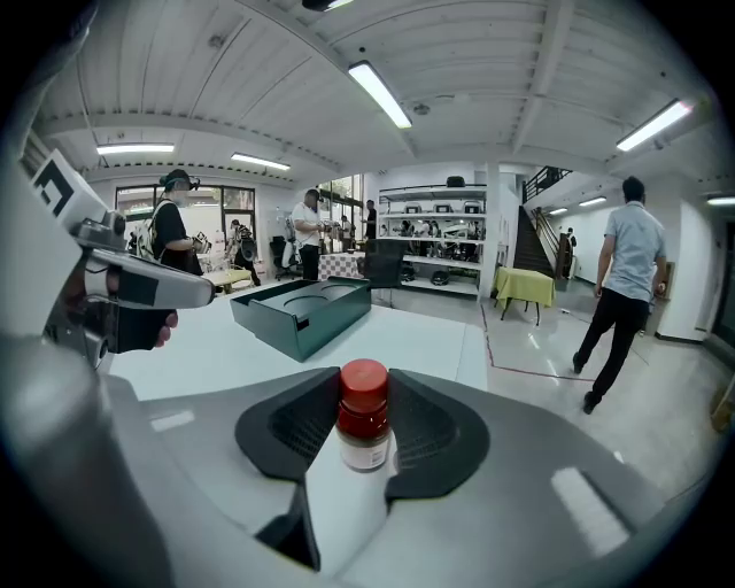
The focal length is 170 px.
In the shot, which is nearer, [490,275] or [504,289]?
[504,289]

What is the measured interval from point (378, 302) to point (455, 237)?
170.6 centimetres

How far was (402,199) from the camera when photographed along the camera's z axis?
334.6cm

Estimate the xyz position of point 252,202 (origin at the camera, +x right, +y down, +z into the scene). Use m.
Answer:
(-3.152, -2.377, 4.103)

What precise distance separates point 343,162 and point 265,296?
14.776 feet

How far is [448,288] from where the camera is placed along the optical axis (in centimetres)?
293.2

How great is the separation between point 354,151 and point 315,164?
94.3 cm

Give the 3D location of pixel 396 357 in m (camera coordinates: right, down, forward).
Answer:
(0.053, 0.115, 0.268)

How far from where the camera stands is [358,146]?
9.641 feet

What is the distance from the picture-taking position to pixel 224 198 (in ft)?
11.485

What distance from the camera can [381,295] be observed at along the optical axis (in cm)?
305.7

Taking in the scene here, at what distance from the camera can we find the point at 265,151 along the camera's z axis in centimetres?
270.9

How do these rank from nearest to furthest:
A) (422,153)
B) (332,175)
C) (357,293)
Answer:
(357,293)
(422,153)
(332,175)

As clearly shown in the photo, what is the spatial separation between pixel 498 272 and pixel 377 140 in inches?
125.70

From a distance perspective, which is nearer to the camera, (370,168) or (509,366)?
(509,366)

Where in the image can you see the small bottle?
[363, 427]

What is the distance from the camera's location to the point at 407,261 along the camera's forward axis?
3628 mm

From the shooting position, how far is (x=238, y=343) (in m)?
0.287
